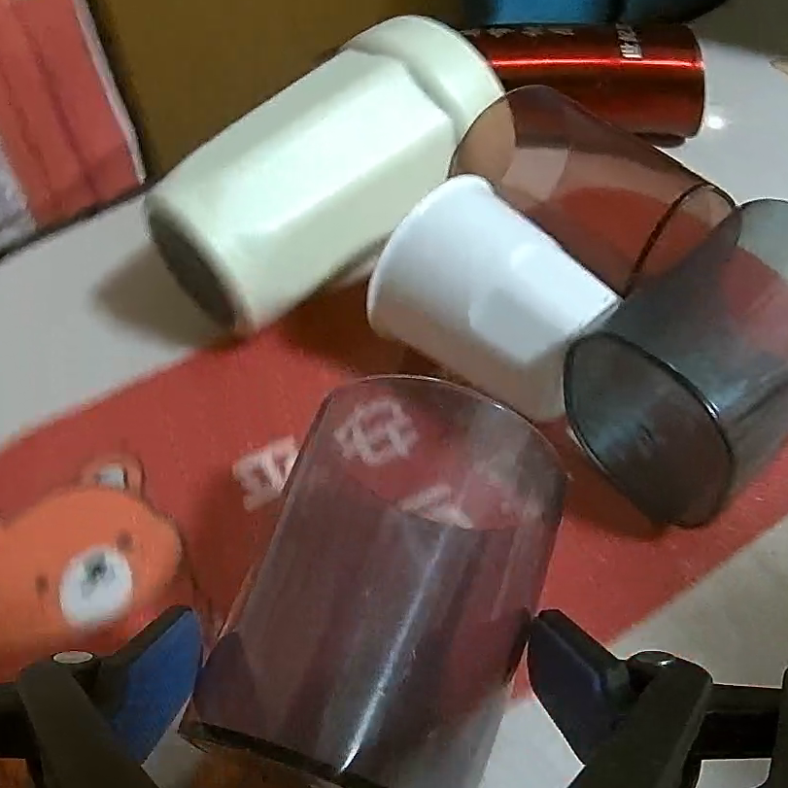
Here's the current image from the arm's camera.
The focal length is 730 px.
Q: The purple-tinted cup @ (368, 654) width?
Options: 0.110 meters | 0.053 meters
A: 0.053 meters
